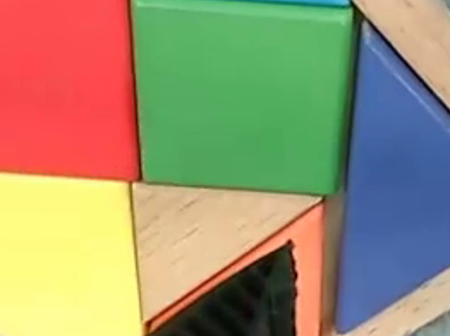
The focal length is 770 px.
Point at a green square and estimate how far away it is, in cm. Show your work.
Pixel: (241, 79)
Endpoints: (137, 89), (348, 102)
Size in the image = √((348 − 137)² + (102 − 89)²) = 211 px
Real size ≈ 3.6 cm
Depth = focal length × real size ÷ size in the image = 770 × 3.6 ÷ 211 = 13.1 cm
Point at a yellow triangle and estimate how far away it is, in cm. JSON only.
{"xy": [31, 254], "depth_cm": 15.1}
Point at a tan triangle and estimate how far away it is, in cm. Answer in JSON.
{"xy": [194, 232], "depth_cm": 14.6}
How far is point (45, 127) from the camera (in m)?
0.135
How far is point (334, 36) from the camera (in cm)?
12.4
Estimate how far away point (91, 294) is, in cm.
15.5
